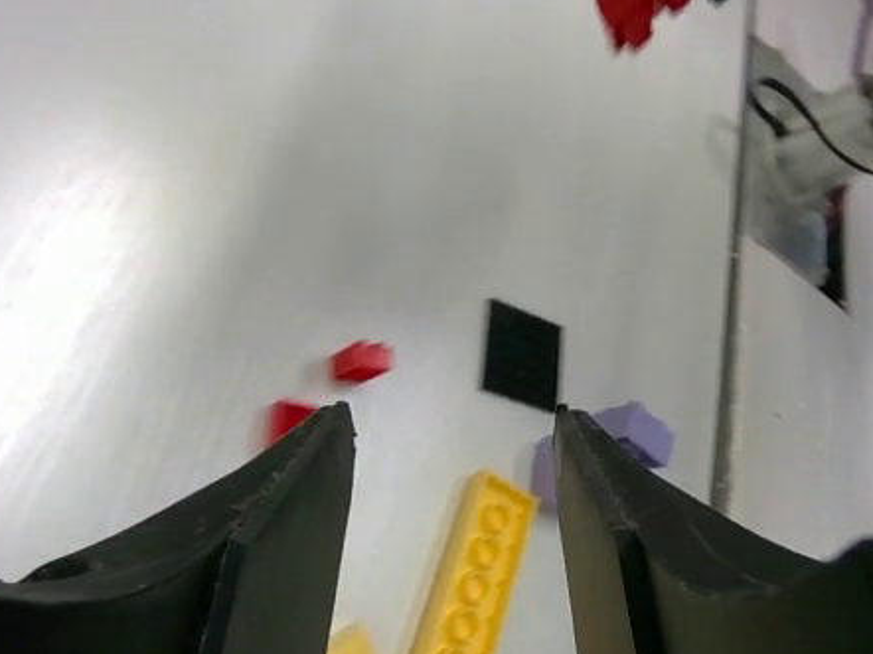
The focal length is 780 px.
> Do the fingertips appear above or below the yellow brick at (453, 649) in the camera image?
Above.
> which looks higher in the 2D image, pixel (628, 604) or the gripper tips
The gripper tips.
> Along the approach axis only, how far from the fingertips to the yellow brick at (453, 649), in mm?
Approx. 19 mm.
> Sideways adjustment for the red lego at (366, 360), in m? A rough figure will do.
Left by 0.04 m.
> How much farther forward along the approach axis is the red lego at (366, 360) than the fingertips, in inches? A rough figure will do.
Approx. 4 in.
